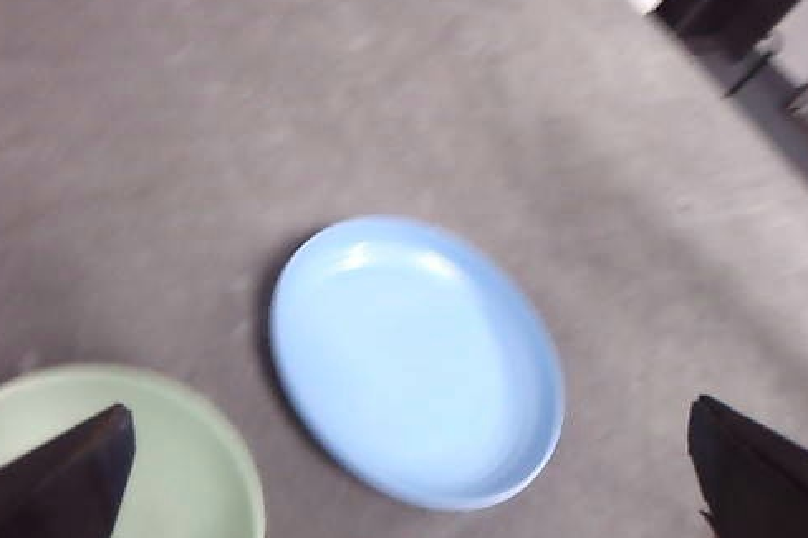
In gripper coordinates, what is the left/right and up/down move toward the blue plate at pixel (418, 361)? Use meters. Right by 0.001m, then down by 0.173m
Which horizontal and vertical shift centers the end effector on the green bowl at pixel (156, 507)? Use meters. Left by 0.124m, then down by 0.174m
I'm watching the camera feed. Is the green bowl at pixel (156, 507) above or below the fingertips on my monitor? Below
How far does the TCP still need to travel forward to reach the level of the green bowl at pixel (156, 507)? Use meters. 0.188m
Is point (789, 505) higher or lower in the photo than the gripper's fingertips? Lower
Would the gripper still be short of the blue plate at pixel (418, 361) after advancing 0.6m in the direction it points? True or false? False
